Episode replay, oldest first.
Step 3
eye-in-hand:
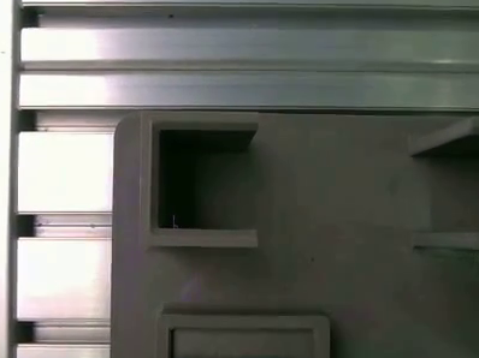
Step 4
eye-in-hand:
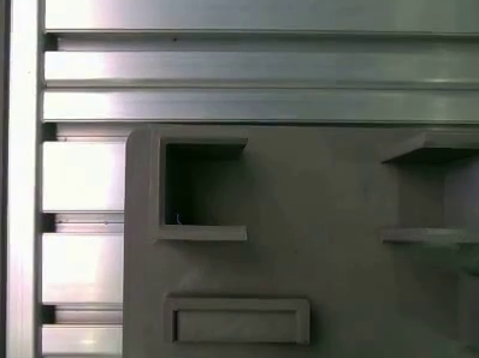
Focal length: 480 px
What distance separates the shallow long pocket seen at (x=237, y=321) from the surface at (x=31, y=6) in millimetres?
162 mm
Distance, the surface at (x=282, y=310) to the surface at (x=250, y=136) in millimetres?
74 mm
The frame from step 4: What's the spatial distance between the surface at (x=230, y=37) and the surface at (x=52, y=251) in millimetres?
123 mm
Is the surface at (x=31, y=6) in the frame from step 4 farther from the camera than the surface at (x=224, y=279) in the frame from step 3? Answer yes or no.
yes
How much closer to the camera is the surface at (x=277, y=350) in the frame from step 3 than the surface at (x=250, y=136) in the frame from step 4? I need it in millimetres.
46 mm
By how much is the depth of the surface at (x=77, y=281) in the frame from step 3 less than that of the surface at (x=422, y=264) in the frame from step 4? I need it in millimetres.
35 mm
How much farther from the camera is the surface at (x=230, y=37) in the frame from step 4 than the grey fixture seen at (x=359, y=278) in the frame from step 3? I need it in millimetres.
42 mm
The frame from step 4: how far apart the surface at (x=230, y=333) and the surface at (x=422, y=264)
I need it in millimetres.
87 mm
